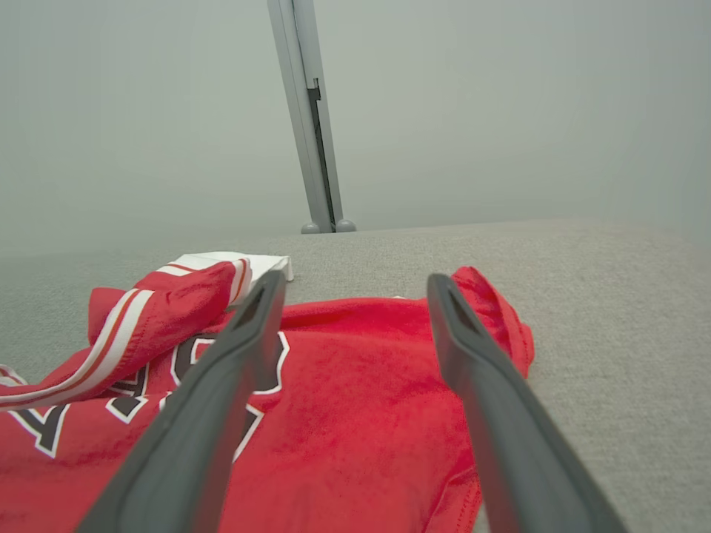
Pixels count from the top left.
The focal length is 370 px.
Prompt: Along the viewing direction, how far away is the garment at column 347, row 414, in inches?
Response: Roughly 7.2 inches.

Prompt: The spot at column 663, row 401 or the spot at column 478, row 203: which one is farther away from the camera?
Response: the spot at column 478, row 203

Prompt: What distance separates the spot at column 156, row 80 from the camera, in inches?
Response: About 23.8 inches from the camera.

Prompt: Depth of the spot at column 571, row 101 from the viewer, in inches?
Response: Roughly 21.9 inches.

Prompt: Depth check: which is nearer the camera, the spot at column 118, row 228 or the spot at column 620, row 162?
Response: The spot at column 620, row 162 is the nearer one.

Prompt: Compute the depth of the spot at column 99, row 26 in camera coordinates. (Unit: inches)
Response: Around 22.3 inches.

